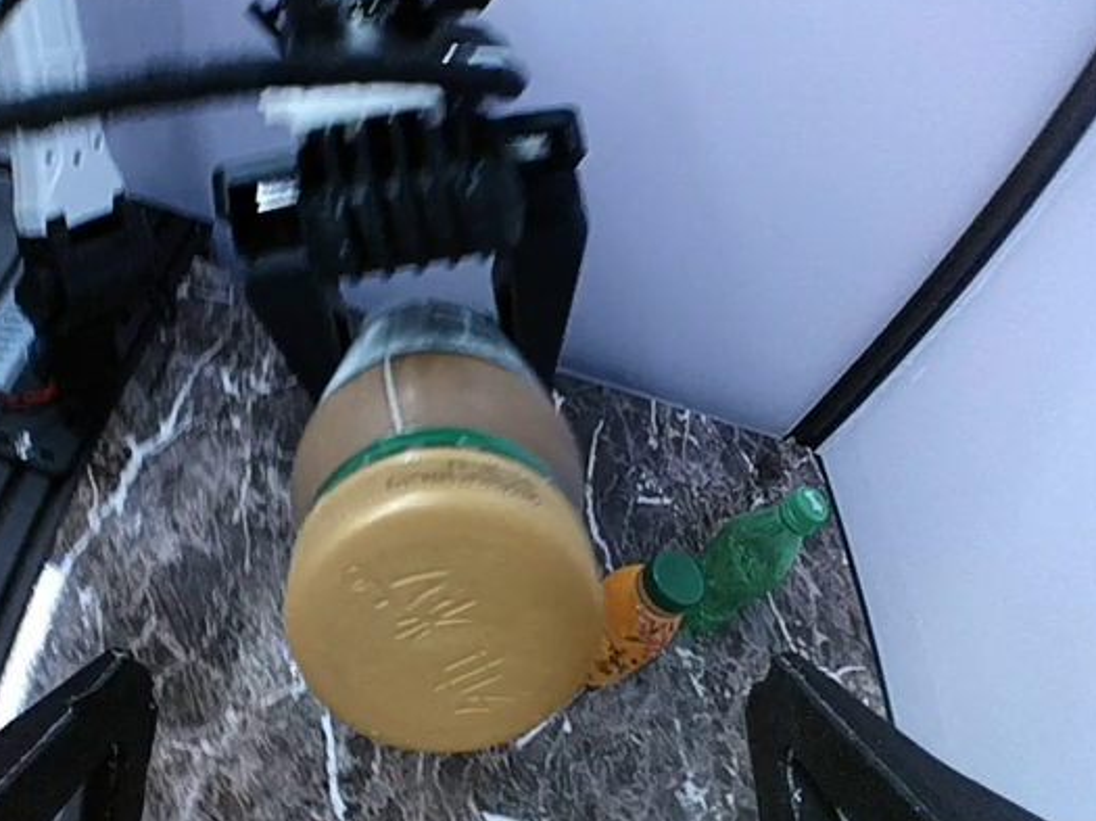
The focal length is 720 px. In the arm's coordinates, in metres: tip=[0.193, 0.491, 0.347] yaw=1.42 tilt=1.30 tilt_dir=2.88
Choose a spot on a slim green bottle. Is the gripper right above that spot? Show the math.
Slim green bottle: pixel (752, 552)
Spot straight below the gripper: (454, 703)
Gap right in the picture ≈ 0.311 m
Gap up in the picture ≈ 0.205 m
Picture right, in the arm's axes = (cos(yaw), sin(yaw)) = (cos(1.42), sin(1.42)) = (0.150, 0.989)
Picture up, in the arm's axes = (-sin(yaw), cos(yaw)) = (-0.989, 0.150)
Move = gap right × picture right + gap up × picture up = 0.311 × (0.150, 0.989) + 0.205 × (-0.989, 0.150) = (-0.156, 0.338) m
Goal = tip + move = (0.193, 0.491) + (-0.156, 0.338) = (0.037, 0.829) m
Length of the move = √((-0.156)² + 0.338²) = 0.372 m
Lined up (within 0.02 m)? 0.372 ≥ 0.02, so no
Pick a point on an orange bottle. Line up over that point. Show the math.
Orange bottle: pixel (650, 598)
Spot straight below the gripper: (454, 703)
Gap right in the picture ≈ 0.214 m
Gap up in the picture ≈ 0.159 m
Picture right, in the arm's axes = (cos(yaw), sin(yaw)) = (cos(1.42), sin(1.42)) = (0.150, 0.989)
Picture up, in the arm's axes = (-sin(yaw), cos(yaw)) = (-0.989, 0.150)
Move = gap right × picture right + gap up × picture up = 0.214 × (0.150, 0.989) + 0.159 × (-0.989, 0.150) = (-0.125, 0.235) m
Goal = tip + move = (0.193, 0.491) + (-0.125, 0.235) = (0.068, 0.726) m
Length of the move = √((-0.125)² + 0.235²) = 0.266 m
Lined up before the move (within 0.02 m)? 0.266 ≥ 0.02, so no
